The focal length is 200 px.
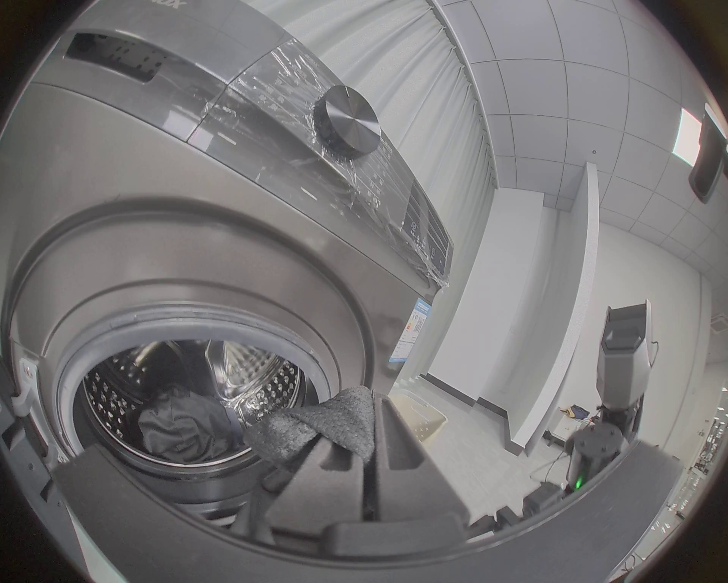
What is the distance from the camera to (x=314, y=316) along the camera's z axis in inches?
7.38

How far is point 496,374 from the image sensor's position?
201.7 centimetres

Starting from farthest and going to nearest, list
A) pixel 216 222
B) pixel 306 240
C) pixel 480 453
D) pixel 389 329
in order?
1. pixel 480 453
2. pixel 389 329
3. pixel 306 240
4. pixel 216 222

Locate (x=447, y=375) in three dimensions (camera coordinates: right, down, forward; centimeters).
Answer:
(104.4, 107.2, 222.1)

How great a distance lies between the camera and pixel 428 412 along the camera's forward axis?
2.530ft

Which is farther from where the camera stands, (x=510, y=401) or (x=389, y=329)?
(x=510, y=401)

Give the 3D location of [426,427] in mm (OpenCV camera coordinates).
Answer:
(282, 612, 743)

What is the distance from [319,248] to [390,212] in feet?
0.276

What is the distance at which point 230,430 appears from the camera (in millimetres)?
283

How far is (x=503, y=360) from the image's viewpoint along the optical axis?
2009mm

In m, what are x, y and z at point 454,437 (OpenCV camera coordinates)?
(0.664, 1.080, 1.152)

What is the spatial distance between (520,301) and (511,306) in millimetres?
167

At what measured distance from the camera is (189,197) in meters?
0.085

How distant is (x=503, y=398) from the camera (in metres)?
1.897

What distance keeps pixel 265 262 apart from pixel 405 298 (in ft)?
0.626

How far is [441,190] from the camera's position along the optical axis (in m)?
1.273

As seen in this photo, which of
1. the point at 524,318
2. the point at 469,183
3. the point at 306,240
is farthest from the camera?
the point at 524,318

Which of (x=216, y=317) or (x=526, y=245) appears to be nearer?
(x=216, y=317)

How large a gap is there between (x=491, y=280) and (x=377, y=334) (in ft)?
8.291

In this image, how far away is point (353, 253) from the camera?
18.3 centimetres

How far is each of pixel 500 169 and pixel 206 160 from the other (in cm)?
319.7

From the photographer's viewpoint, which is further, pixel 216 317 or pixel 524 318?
pixel 524 318

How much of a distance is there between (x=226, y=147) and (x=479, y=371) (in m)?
2.668
